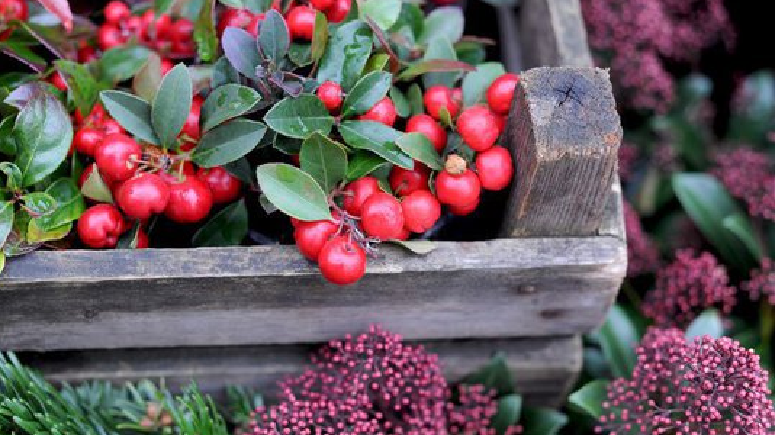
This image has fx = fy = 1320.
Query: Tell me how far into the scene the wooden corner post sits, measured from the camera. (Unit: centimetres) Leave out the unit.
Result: 30.6
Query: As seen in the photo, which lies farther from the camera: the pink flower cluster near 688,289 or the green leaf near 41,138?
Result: pink flower cluster
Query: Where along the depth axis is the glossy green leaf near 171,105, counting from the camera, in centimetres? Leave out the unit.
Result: 31.7
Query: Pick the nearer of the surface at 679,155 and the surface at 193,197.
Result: surface at 193,197
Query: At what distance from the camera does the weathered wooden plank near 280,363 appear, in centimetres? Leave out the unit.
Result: 36.8
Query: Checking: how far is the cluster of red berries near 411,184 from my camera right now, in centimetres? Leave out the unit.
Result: 32.7
